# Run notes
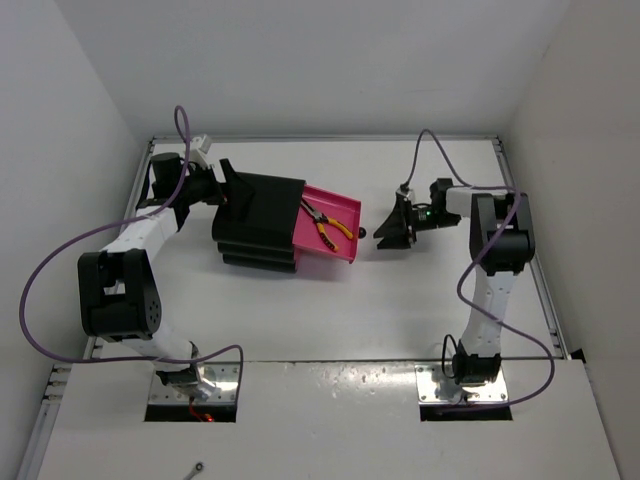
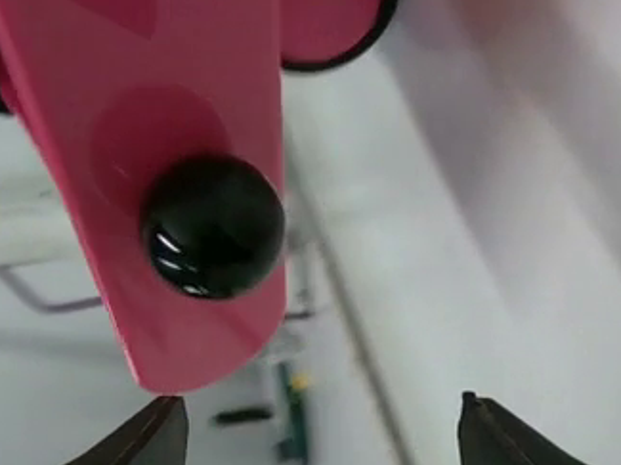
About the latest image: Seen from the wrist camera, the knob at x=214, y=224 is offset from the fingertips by 2.1 centimeters left.
